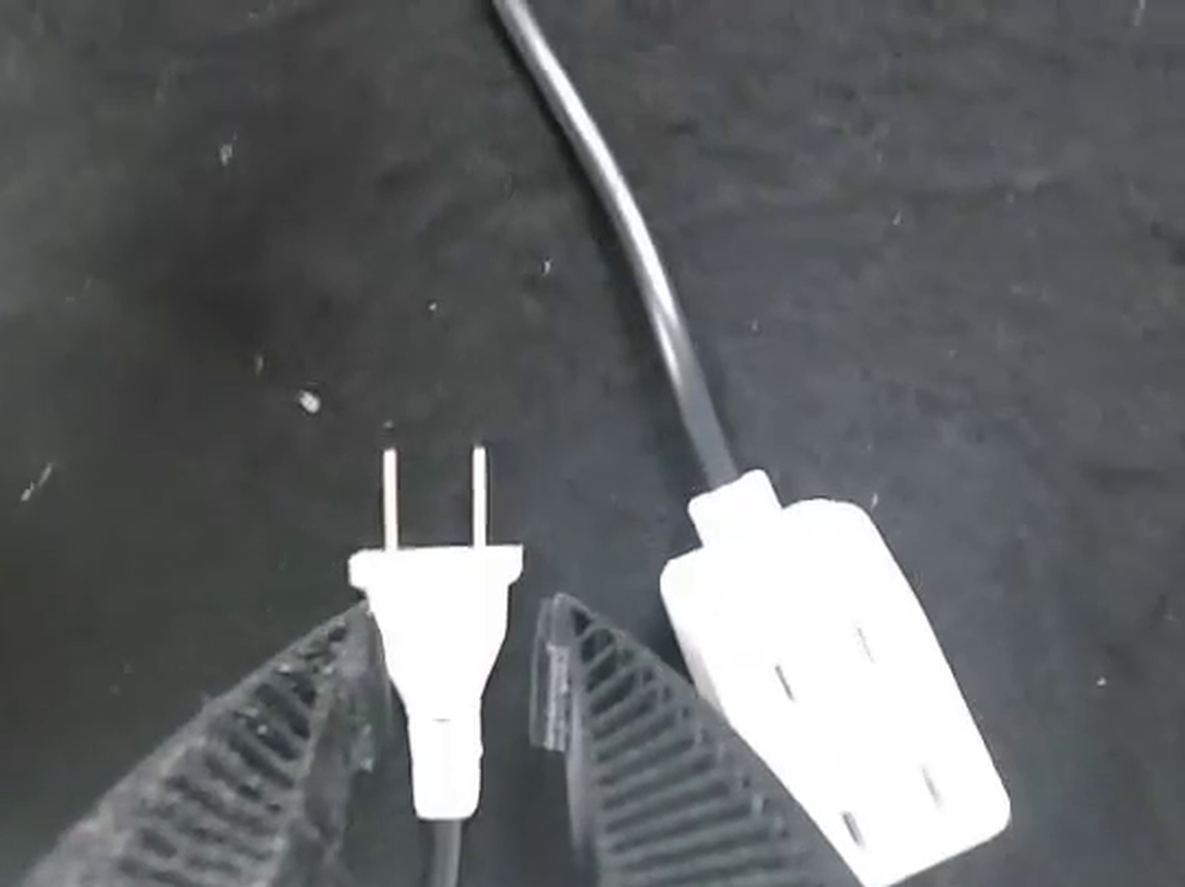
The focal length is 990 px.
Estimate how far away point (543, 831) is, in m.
0.150
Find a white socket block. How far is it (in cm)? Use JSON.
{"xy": [836, 680], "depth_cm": 13.1}
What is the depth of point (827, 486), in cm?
14.9
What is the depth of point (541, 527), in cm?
14.9
